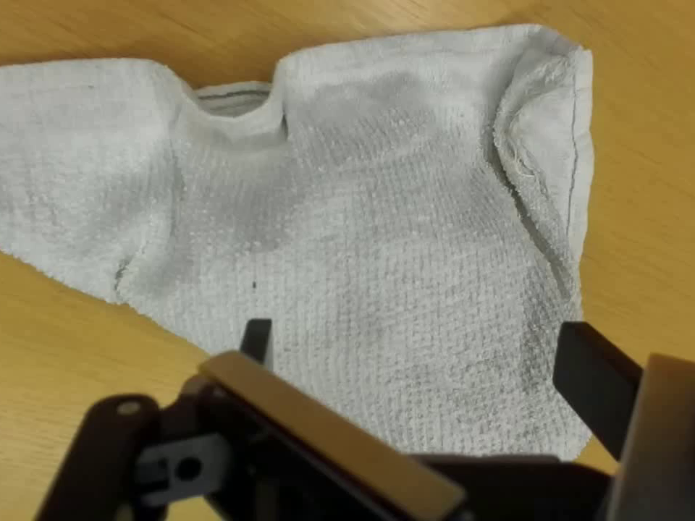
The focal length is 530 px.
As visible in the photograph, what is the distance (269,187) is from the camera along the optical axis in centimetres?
26.3

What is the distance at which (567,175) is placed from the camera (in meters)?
0.322

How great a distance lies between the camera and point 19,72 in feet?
0.751

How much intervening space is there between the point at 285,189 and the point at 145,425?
0.179m

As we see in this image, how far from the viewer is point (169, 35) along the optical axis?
0.249 m

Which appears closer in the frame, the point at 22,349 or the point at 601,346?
the point at 601,346

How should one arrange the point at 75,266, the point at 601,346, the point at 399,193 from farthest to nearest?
the point at 399,193 → the point at 75,266 → the point at 601,346

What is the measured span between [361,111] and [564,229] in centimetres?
13.9

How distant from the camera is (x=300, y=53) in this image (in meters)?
0.256

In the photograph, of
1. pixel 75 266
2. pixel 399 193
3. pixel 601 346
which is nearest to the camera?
pixel 601 346

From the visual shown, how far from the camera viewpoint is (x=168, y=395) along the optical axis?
305 millimetres

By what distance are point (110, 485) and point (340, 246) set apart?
0.195m

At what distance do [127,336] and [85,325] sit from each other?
0.88 inches

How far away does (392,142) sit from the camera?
283 millimetres

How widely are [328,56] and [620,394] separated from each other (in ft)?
0.668

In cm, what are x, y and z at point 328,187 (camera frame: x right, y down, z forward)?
(-1.0, -3.7, 26.9)

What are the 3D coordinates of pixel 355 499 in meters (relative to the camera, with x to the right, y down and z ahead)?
(0.001, 0.037, 0.082)

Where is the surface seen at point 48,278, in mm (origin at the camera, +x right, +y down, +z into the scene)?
(-154, 9, 264)

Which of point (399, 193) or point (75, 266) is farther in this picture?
point (399, 193)

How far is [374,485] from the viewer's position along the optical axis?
8.0 cm

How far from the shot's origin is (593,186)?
0.352 m

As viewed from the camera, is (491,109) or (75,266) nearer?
(75,266)

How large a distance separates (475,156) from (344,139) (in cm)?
8.1
